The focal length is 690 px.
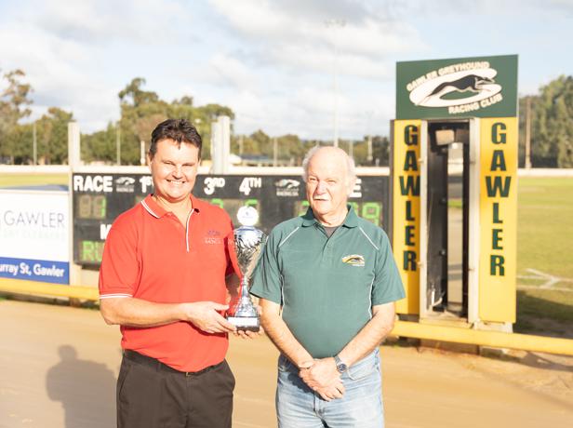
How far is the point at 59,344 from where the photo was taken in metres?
7.11

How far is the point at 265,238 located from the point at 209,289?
0.35m

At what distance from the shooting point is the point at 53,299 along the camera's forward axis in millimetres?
9773

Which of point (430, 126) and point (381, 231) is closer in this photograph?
point (381, 231)

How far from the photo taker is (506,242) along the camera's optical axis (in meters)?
6.61

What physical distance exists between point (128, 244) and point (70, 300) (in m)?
7.16

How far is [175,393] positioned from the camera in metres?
2.79

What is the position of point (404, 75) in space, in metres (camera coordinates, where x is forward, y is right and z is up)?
(7.12, 1.21, 1.42)

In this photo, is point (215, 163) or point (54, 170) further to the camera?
point (54, 170)

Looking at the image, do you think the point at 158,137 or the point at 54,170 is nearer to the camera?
the point at 158,137

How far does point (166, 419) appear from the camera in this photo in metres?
2.80

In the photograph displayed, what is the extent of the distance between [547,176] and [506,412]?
64.0 metres

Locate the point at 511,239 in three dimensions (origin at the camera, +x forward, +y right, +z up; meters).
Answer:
(6.61, 2.15, -0.24)

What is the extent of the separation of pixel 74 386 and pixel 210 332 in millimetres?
3431

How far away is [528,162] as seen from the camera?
76.4m

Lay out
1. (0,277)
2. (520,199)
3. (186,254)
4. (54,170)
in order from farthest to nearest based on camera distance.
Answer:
(54,170)
(520,199)
(0,277)
(186,254)

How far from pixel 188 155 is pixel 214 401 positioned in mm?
1025

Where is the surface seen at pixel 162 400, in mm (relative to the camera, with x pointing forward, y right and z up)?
(2793, -502, -753)

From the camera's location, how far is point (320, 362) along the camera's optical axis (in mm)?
2693

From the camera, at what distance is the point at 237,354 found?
22.1 feet

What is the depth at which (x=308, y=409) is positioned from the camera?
9.12 feet

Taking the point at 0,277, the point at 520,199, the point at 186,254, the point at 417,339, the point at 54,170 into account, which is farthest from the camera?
the point at 54,170

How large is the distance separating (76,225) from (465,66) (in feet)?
16.8
